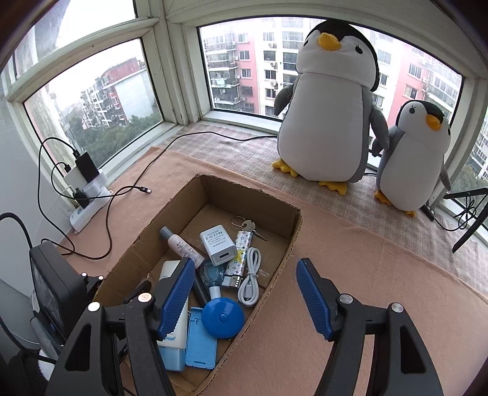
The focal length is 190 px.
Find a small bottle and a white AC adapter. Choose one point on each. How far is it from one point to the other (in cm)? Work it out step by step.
Small bottle: pixel (177, 242), depth ≈ 23.4 cm
White AC adapter: pixel (221, 248), depth ≈ 22.4 cm
Offset across the image ≈ 6.0 cm
Depth offset = 23.4 - 22.4 = 1.0 cm
Distance = √(offset across the image² + depth offset²) = √(6.0² + 1.0²) = 6.1 cm
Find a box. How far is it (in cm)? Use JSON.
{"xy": [209, 201], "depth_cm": 31.3}
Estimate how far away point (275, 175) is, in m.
0.357
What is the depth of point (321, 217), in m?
0.287
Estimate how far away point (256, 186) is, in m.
0.337
